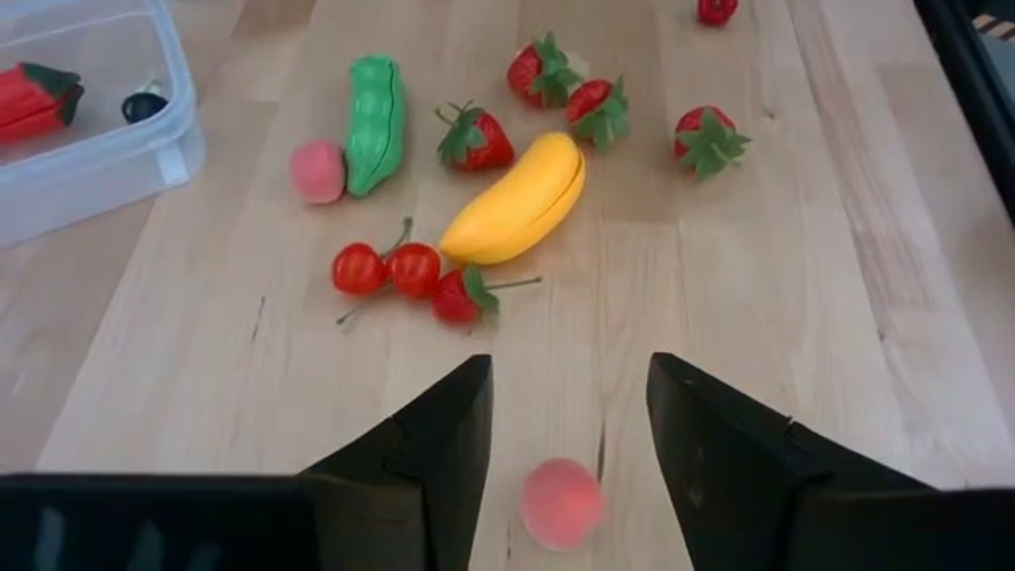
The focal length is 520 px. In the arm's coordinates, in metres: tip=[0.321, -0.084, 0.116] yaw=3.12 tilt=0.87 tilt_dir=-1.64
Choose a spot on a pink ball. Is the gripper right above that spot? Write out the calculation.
Pink ball: pixel (562, 500)
Where the gripper would land: (521, 478)
Gap right in the image ≈ 0.013 m
Gap up in the image ≈ -0.011 m
Image right, in the arm's axes = (cos(yaw), sin(yaw)) = (cos(3.12), sin(3.12)) = (-1.000, 0.022)
Image up, in the arm's axes = (-sin(yaw), cos(yaw)) = (-0.022, -1.000)
Move = gap right * image right + gap up * image up = 0.013 * (-1.000, 0.022) + (-0.011) * (-0.022, -1.000) = (-0.013, 0.011) m
Goal = tip + move = (0.321, -0.084) + (-0.013, 0.011) = (0.308, -0.073) m
Length of the move = sqrt((-0.013)^2 + 0.011^2) = 0.017 m
Lined up (within 0.02 m)? 0.017 < 0.02, so yes
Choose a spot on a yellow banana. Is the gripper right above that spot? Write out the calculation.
Yellow banana: pixel (513, 214)
Where the gripper would land: (521, 478)
Gap right in the image ≈ -0.005 m
Gap up in the image ≈ 0.111 m
Image right, in the arm's axes = (cos(yaw), sin(yaw)) = (cos(3.12), sin(3.12)) = (-1.000, 0.022)
Image up, in the arm's axes = (-sin(yaw), cos(yaw)) = (-0.022, -1.000)
Move = gap right * image right + gap up * image up = -0.005 * (-1.000, 0.022) + 0.111 * (-0.022, -1.000) = (0.003, -0.111) m
Goal = tip + move = (0.321, -0.084) + (0.003, -0.111) = (0.324, -0.195) m
Length of the move = sqrt(0.003^2 + (-0.111)^2) = 0.111 m
Lined up (within 0.02 m)? 0.111 >= 0.02, so no
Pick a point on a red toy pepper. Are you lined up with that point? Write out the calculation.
Red toy pepper: pixel (40, 89)
Where the gripper would land: (521, 478)
Gap right in the image ≈ -0.256 m
Gap up in the image ≈ 0.188 m
Image right, in the arm's axes = (cos(yaw), sin(yaw)) = (cos(3.12), sin(3.12)) = (-1.000, 0.022)
Image up, in the arm's axes = (-sin(yaw), cos(yaw)) = (-0.022, -1.000)
Move = gap right * image right + gap up * image up = -0.256 * (-1.000, 0.022) + 0.188 * (-0.022, -1.000) = (0.252, -0.194) m
Goal = tip + move = (0.321, -0.084) + (0.252, -0.194) = (0.573, -0.278) m
Length of the move = sqrt(0.252^2 + (-0.194)^2) = 0.318 m
Lined up (within 0.02 m)? 0.318 >= 0.02, so no
